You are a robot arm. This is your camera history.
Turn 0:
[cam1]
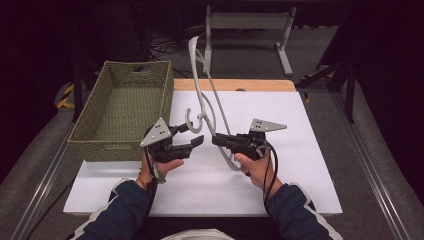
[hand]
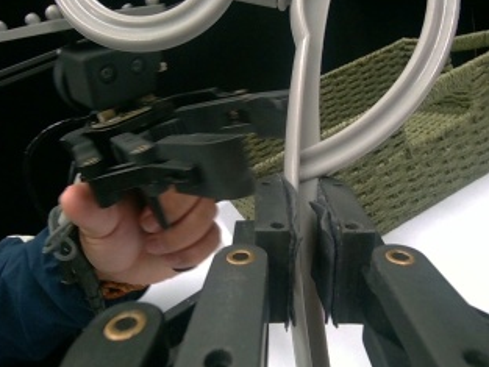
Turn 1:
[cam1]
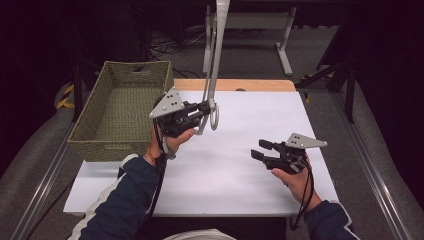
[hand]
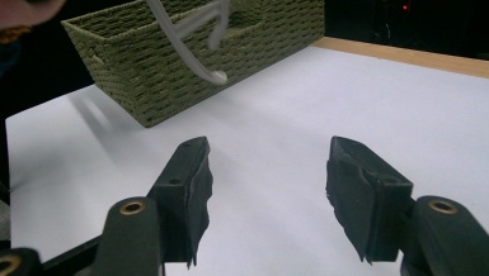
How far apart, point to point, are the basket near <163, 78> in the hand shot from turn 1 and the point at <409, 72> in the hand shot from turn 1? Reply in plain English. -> Roughly 32.5cm.
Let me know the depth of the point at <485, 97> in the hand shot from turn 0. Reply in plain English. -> Approximately 30.8cm.
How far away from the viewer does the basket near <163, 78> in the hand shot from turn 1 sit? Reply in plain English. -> Somewhere near 35.7cm.
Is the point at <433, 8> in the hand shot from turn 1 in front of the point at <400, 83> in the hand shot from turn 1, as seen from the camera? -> Nope.
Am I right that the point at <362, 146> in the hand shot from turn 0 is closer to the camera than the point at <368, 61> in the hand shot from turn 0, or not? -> Yep.
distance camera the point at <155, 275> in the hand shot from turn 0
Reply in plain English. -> Somewhere near 24.7cm.
